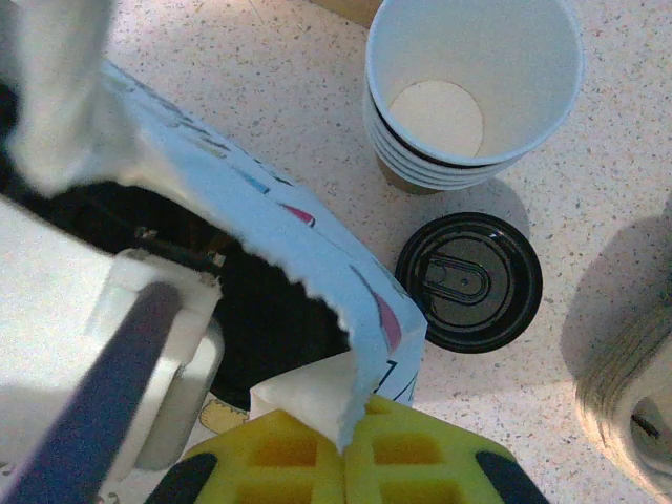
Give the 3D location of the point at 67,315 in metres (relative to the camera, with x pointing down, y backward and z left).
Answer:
(0.013, -0.090, 0.060)

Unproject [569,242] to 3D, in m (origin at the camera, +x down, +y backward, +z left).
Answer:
(-0.010, -0.302, -0.171)

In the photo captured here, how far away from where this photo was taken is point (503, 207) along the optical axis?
304 millimetres

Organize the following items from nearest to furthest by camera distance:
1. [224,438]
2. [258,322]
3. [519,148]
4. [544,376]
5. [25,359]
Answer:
[224,438], [25,359], [519,148], [258,322], [544,376]

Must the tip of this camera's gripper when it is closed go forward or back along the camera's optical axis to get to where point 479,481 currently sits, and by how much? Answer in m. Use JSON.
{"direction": "back", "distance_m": 0.037}

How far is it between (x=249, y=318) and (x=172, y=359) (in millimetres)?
98

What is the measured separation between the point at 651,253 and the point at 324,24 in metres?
0.299

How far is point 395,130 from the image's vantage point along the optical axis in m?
0.171

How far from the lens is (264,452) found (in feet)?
0.230

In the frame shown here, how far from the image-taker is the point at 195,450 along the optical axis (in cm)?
6.5

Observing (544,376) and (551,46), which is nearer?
(551,46)

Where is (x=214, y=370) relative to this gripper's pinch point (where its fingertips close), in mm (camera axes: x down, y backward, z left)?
(-5, -14, 33)

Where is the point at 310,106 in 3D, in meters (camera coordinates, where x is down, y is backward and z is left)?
(-0.114, -0.313, 0.021)

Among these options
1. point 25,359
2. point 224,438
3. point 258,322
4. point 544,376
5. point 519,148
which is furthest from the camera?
point 544,376

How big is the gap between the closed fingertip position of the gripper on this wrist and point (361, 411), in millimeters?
20

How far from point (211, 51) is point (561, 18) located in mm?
250

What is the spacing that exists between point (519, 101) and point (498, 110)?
0.084 feet

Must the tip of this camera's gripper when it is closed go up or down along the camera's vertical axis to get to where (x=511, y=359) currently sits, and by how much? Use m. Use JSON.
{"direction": "down", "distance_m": 0.041}

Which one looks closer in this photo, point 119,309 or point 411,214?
point 119,309

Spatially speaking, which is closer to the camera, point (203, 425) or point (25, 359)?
point (25, 359)

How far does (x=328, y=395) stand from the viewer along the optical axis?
0.235 ft

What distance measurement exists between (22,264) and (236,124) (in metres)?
0.248

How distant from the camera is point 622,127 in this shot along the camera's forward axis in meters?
0.304

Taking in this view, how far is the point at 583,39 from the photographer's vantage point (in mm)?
308

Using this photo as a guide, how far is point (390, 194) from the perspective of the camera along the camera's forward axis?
1.008 ft

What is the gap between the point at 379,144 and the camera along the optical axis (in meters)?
0.207

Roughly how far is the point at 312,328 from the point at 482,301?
137 mm
